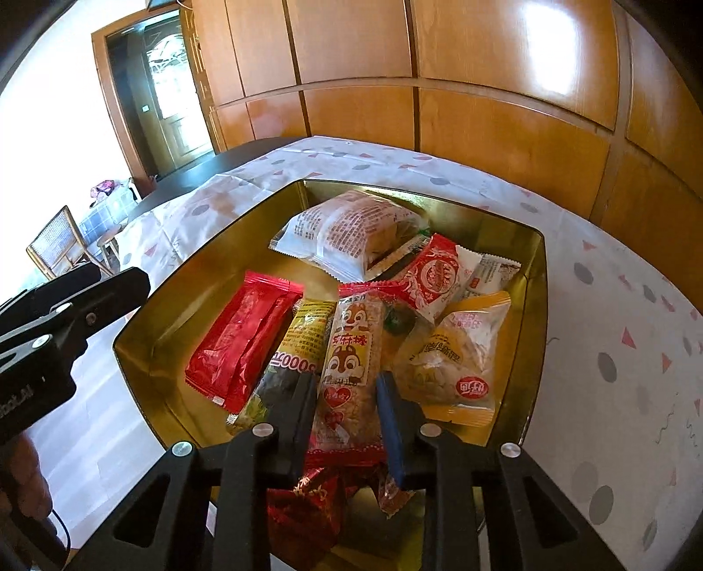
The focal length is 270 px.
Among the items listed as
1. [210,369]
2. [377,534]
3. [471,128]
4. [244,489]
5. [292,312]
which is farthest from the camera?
[471,128]

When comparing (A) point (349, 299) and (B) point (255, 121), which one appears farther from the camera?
(B) point (255, 121)

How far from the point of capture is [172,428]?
14.2 centimetres

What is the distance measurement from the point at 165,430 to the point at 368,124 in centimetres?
66.8

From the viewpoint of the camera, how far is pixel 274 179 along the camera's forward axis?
1.443 ft

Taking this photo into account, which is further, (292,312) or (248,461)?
(292,312)

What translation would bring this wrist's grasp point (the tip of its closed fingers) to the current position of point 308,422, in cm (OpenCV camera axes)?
(-1.4, 0.3, -4.3)

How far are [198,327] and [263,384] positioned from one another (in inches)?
4.79

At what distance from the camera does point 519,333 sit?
180 millimetres

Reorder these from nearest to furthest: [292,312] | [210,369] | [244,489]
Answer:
1. [244,489]
2. [210,369]
3. [292,312]

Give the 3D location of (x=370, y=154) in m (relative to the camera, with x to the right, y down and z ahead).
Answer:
(0.048, -0.298, 0.469)

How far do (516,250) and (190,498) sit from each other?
0.270 meters

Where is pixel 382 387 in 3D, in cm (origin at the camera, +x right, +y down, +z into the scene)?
(1.5, 3.3, 10.6)

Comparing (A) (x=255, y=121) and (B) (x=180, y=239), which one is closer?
(B) (x=180, y=239)

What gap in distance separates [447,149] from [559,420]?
0.498m

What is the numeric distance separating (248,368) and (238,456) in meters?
0.115

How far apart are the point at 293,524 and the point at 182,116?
4.412m

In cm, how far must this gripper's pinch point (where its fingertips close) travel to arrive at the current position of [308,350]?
4.1

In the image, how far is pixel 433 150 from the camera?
46.6 cm

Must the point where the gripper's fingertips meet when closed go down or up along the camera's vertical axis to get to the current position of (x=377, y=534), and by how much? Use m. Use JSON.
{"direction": "down", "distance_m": 0.093}

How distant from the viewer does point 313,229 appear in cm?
20.6

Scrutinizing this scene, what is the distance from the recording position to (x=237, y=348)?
0.590 ft

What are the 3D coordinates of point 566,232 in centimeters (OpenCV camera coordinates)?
(29.7, -10.1, 26.5)

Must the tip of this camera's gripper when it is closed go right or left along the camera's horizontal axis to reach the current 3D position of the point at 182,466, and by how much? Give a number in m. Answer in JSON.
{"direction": "left", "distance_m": 0.045}

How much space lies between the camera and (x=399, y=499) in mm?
100

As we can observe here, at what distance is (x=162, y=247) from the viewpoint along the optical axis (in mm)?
334

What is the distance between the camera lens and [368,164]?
42.6 centimetres
